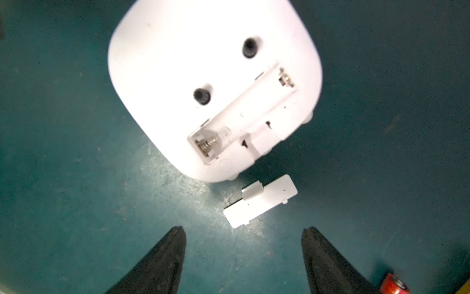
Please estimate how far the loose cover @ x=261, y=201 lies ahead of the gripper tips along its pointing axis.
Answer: 3.2 cm
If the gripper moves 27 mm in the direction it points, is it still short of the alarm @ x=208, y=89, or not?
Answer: yes
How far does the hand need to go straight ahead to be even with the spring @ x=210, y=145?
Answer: 3.9 cm
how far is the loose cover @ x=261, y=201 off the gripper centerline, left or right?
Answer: right 1.7 cm
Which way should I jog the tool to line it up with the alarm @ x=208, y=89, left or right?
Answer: left
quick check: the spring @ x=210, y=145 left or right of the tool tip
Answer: left
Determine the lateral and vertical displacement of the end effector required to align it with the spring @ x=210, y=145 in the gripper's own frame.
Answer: left 2.0 cm / up 3.6 cm
